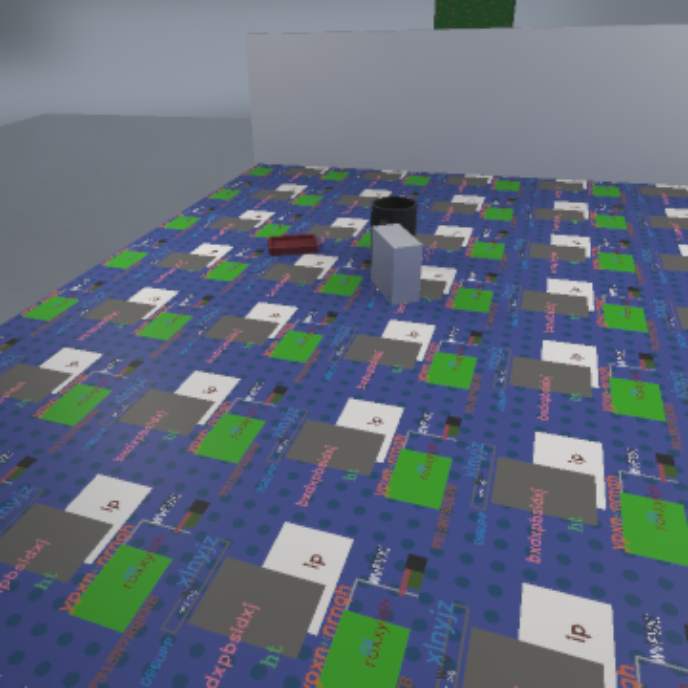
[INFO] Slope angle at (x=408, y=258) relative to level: 90°
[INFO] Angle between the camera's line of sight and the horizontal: 30°
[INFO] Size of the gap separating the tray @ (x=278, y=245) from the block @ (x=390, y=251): 14.9 centimetres
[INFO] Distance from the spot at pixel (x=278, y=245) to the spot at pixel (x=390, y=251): 29.7 centimetres
